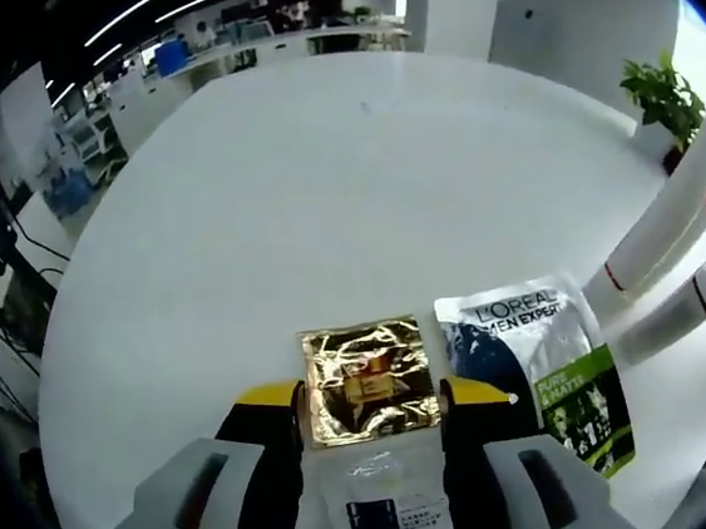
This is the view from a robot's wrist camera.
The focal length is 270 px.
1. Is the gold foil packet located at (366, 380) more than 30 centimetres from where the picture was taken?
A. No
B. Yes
A
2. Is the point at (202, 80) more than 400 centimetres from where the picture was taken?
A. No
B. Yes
A
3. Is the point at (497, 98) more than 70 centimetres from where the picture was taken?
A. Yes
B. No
B
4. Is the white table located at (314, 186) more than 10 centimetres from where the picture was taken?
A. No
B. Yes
B
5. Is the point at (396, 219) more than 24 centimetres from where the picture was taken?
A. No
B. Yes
A
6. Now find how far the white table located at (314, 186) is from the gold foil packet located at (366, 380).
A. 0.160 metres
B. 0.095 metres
A
